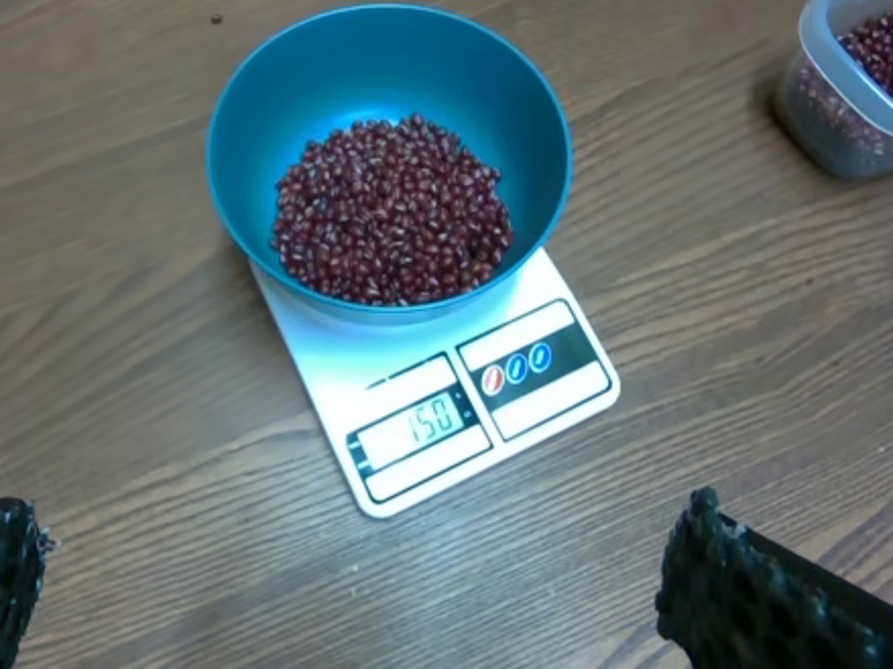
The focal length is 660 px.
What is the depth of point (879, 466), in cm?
34.8
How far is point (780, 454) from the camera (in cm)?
35.1
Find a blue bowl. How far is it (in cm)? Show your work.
Position in the image: (375, 62)
Edges: (270, 39), (507, 276)
Apparent span = √((507 - 270)² + (276 - 39)²) = 335 px
Actual span ≈ 16.6 cm
Depth = focal length · actual span / apparent span = 660 · 16.6 / 335 = 32.7 cm
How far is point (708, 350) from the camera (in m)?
0.373
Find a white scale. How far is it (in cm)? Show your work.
Position in the image: (444, 393)
Edges: (311, 396), (562, 279)
Apparent span = √((562 - 311)² + (396 - 279)²) = 277 px
Actual span ≈ 15.1 cm
Depth = focal length · actual span / apparent span = 660 · 15.1 / 277 = 36.0 cm
